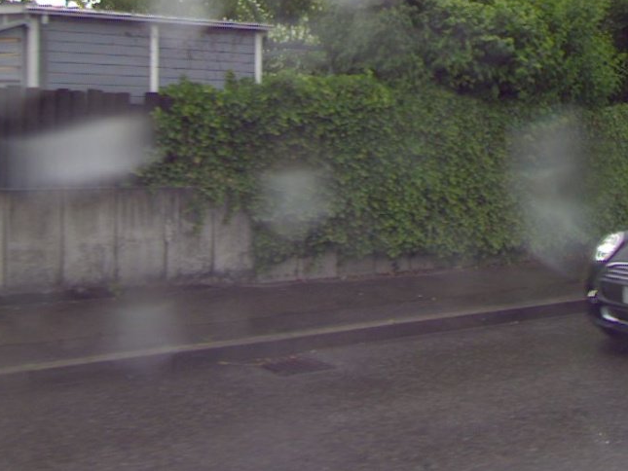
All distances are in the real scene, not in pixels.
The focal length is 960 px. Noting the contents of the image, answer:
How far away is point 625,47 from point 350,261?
555cm

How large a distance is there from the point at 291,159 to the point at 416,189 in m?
1.63

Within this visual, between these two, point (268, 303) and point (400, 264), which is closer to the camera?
point (268, 303)

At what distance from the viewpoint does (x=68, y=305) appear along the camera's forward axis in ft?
27.1

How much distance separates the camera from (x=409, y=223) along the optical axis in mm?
10240

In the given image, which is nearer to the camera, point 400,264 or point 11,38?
point 11,38

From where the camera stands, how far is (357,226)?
391 inches

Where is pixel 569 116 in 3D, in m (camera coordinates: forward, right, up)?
(11.93, 3.17, 1.44)

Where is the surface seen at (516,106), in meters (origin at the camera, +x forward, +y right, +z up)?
(11.37, 2.40, 1.48)

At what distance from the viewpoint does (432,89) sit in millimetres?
10449

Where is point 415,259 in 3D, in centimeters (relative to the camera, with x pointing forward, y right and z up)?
(1062, 110, -24)

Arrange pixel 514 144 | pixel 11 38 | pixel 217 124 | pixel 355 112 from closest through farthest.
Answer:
pixel 11 38, pixel 217 124, pixel 355 112, pixel 514 144

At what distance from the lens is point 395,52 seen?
10179mm

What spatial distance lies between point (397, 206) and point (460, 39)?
2.02 m

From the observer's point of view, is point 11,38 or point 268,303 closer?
point 11,38

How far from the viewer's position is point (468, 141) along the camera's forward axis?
10.7 meters

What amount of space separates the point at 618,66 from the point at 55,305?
28.1 feet

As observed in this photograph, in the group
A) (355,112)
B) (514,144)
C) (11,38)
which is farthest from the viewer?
(514,144)

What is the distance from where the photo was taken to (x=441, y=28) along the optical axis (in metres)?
10.5

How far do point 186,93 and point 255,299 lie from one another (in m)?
2.03

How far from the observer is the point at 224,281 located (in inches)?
356

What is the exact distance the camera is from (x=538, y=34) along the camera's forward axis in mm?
10792

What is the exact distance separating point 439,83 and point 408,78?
1.42ft
